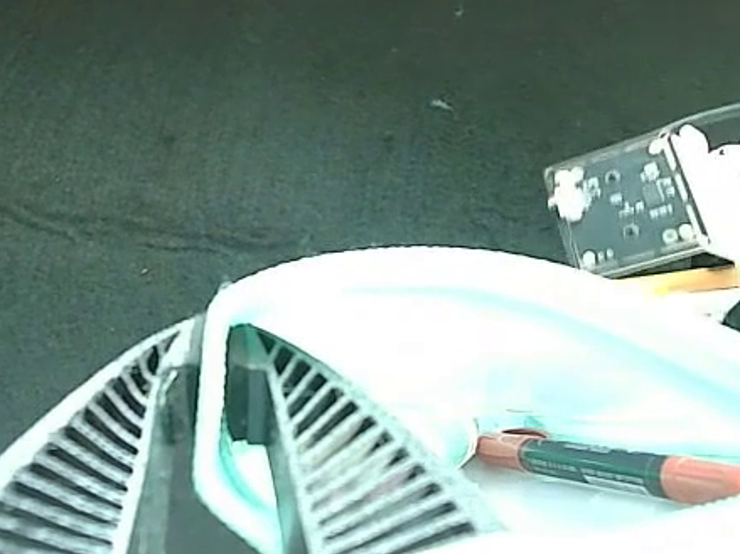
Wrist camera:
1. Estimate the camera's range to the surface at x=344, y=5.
365 mm.
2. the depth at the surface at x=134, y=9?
393 mm.
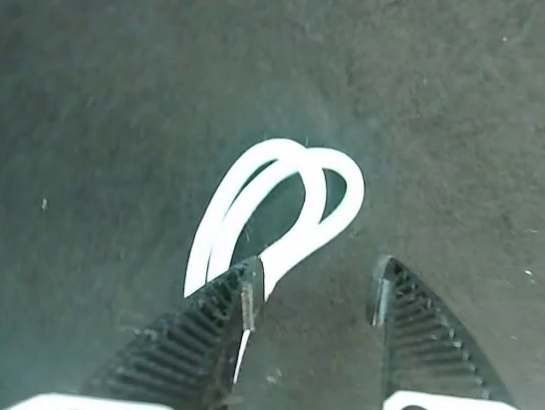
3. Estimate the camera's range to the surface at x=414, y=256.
162 mm.
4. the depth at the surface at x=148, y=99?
145 mm.
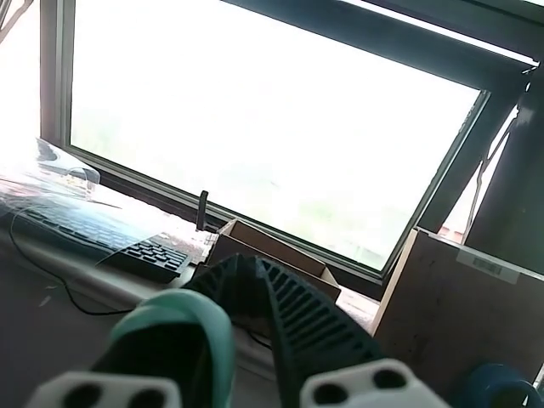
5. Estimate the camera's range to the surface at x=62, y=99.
882 mm.
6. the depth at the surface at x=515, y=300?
504 mm.
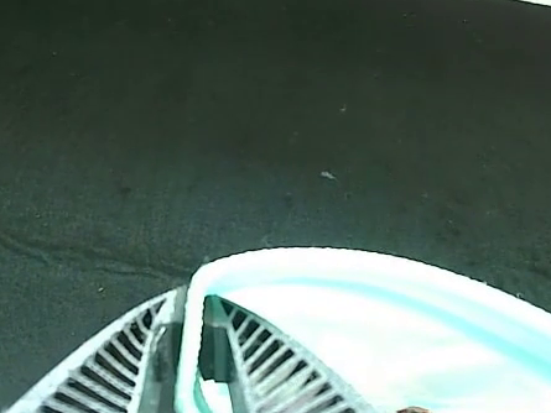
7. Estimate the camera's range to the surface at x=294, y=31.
426 mm.
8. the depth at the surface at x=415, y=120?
361 mm.
